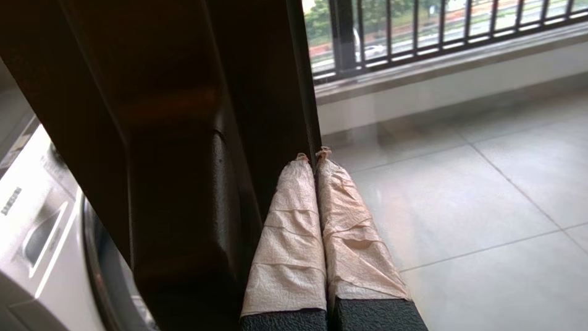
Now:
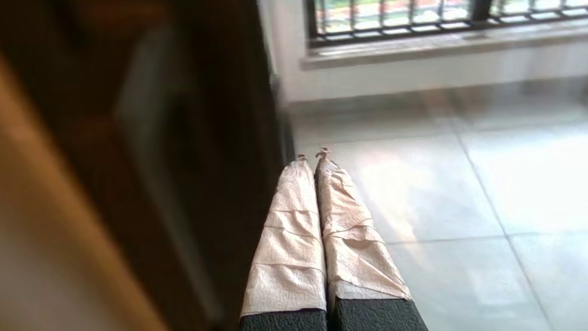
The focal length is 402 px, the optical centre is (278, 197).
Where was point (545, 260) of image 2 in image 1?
[429, 293]
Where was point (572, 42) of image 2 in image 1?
[426, 79]
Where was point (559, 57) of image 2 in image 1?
[419, 94]
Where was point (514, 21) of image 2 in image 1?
[374, 65]
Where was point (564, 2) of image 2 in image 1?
[413, 45]
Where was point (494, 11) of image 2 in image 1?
[353, 58]
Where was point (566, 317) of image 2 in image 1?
out of view
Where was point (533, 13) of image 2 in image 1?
[388, 56]
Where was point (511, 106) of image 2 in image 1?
[388, 142]
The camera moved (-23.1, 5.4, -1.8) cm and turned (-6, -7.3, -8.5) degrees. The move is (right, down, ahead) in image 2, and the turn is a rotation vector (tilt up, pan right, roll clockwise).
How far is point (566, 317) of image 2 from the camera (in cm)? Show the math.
Same point in image 1: out of view, so can't triangulate
Depth by eye ≈ 108.6 cm
